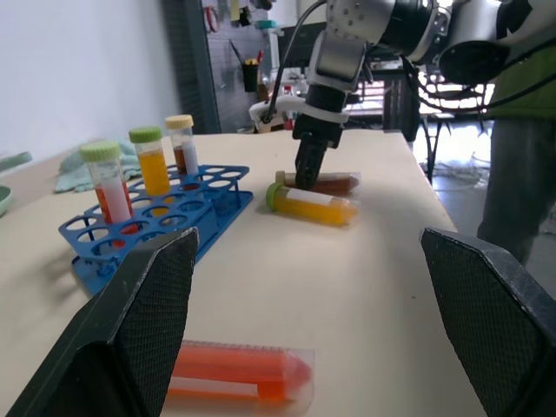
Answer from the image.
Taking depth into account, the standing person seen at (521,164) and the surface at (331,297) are 811 mm apart.
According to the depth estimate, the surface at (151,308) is 69 mm from the camera.
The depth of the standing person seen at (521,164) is 838 mm.
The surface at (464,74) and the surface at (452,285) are 366 mm apart.
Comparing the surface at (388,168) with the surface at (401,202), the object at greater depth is the surface at (388,168).
